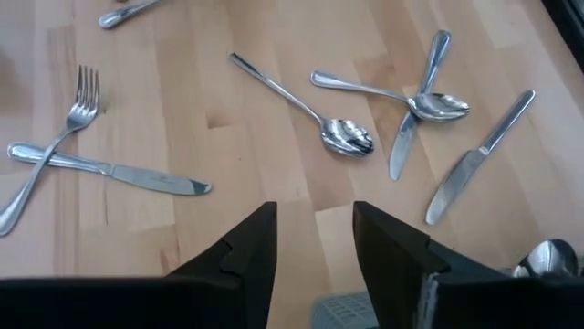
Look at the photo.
estimated depth of point (x=140, y=175)	31.1cm.
depth to point (x=284, y=15)	38.1cm.
point (x=359, y=96) camera range	35.1cm.
